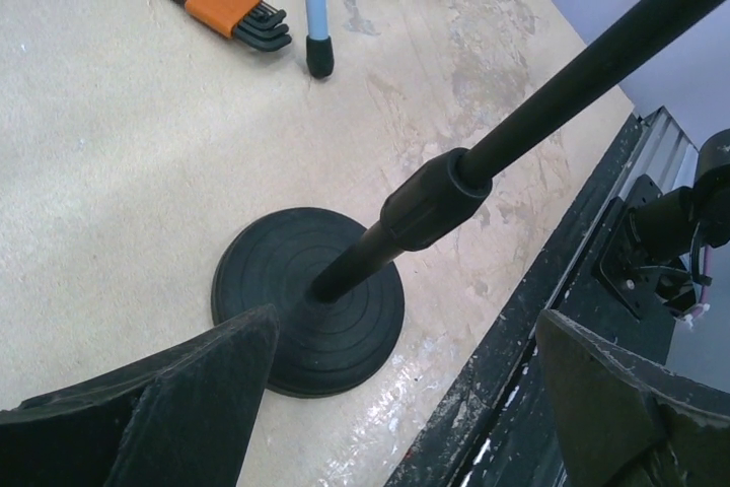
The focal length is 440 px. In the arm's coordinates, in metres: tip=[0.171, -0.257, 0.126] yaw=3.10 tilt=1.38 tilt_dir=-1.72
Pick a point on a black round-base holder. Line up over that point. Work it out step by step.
Black round-base holder: at (337, 335)
Spot straight below the gripper: (312, 375)
Error right in the picture ≈ 0.009 m
Error up in the picture ≈ 0.022 m
Picture right, in the arm's axes = (cos(yaw), sin(yaw)) = (cos(3.10), sin(3.10)) = (-0.999, 0.042)
Picture up, in the arm's axes = (-sin(yaw), cos(yaw)) = (-0.042, -0.999)
Move = error right × picture right + error up × picture up = 0.009 × (-0.999, 0.042) + 0.022 × (-0.042, -0.999) = (-0.010, -0.022) m
New position = tip + move = (0.171, -0.257) + (-0.010, -0.022) = (0.161, -0.279) m
Distance to move = √((-0.010)² + (-0.022)²) = 0.024 m
Lined up before moving (within 0.02 m)? 0.024 ≥ 0.02, so no
